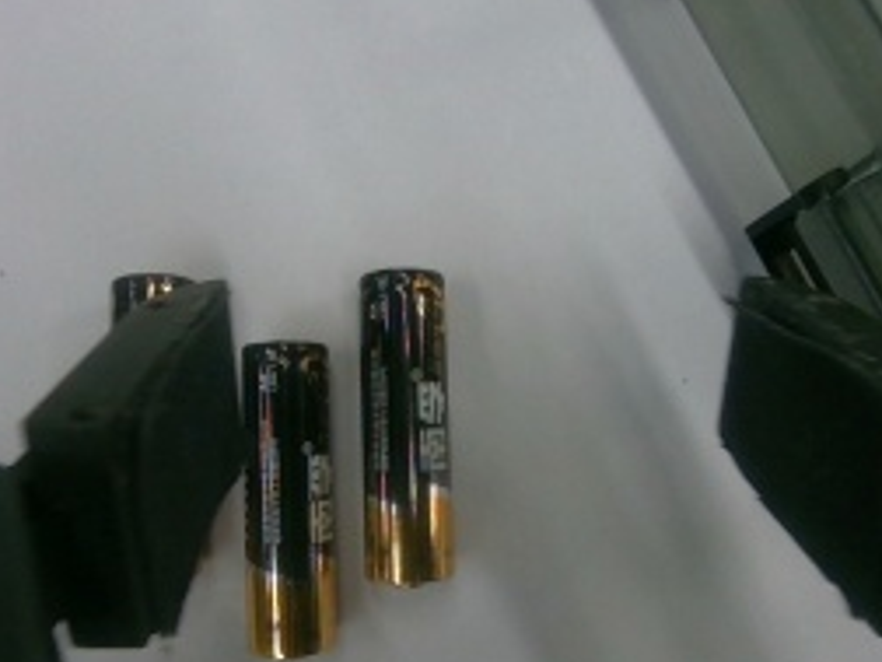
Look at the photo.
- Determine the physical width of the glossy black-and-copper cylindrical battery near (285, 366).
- 1.3 cm
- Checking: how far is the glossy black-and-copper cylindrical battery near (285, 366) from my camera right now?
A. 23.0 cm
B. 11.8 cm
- B
